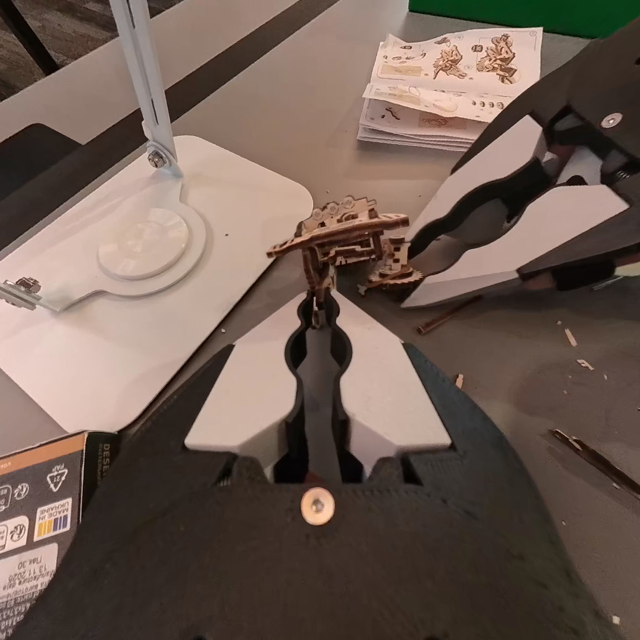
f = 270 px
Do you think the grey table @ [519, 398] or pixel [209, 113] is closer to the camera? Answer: the grey table @ [519, 398]
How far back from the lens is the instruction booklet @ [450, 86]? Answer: 26.8 centimetres
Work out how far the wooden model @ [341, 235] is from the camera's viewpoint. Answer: 11.6 centimetres
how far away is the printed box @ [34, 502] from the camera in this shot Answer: 11.9 centimetres
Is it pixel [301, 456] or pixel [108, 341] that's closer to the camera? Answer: pixel [301, 456]
